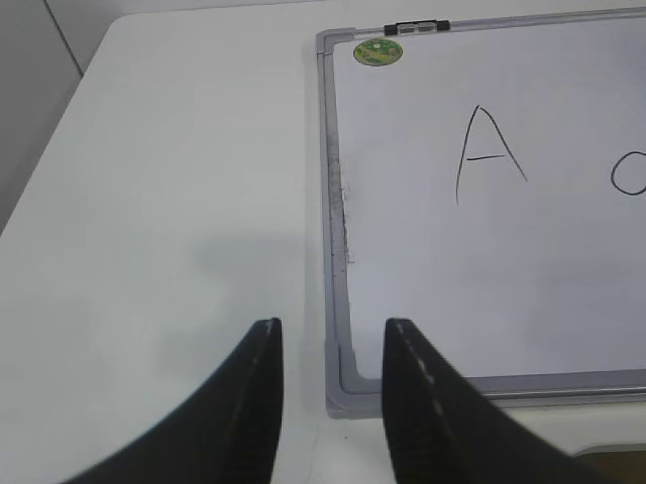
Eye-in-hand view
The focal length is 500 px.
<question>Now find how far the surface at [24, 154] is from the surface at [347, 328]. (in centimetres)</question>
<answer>53.3</answer>
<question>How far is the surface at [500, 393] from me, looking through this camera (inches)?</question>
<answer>12.2</answer>
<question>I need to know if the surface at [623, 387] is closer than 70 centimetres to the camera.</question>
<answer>yes</answer>
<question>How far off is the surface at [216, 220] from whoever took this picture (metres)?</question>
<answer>0.436</answer>
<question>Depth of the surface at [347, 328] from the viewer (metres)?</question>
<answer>0.351</answer>
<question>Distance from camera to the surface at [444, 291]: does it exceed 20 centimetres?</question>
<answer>yes</answer>
